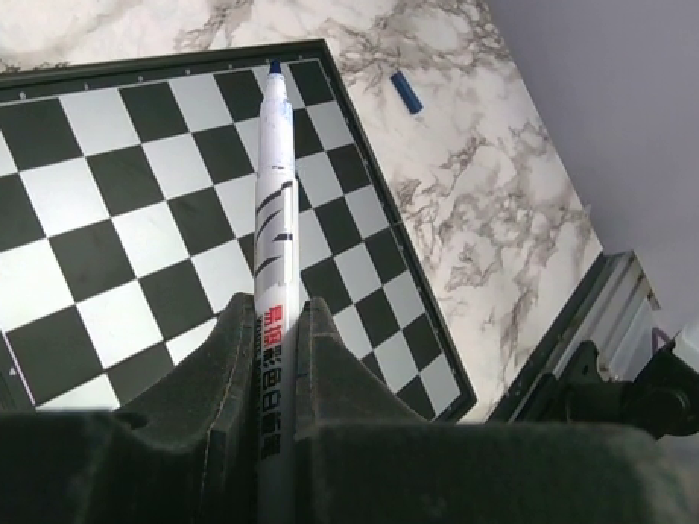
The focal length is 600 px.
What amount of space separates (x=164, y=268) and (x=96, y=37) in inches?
6.04

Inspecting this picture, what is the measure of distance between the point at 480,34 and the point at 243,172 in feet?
1.473

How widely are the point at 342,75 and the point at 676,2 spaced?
425 mm

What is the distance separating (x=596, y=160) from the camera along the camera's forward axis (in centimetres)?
79.4

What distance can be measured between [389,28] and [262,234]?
0.499m

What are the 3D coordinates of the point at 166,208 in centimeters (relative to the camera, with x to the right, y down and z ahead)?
(-10.5, -3.0, 33.3)

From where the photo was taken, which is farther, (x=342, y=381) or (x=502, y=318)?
(x=502, y=318)

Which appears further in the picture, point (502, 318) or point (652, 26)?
point (652, 26)

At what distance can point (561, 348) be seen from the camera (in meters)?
0.654

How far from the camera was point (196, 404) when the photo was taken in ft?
0.253

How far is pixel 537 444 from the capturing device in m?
0.035

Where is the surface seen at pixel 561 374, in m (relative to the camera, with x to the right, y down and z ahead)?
(0.220, 0.117, 0.640)

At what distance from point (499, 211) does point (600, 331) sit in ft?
0.696

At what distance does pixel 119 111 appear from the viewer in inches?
12.85

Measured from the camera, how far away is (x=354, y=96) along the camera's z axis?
511 mm

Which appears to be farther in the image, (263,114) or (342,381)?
(263,114)

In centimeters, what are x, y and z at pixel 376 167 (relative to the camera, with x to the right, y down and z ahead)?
(2.1, -7.5, 47.2)

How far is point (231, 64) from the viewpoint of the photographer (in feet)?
1.289

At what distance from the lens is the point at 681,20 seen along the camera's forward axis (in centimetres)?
67.5

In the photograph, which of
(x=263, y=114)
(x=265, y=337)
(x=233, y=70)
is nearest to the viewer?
(x=265, y=337)

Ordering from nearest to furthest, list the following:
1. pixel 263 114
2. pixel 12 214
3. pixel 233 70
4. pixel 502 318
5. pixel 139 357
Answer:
pixel 263 114 < pixel 12 214 < pixel 139 357 < pixel 233 70 < pixel 502 318

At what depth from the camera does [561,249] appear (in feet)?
2.320

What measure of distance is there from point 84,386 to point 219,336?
0.209m
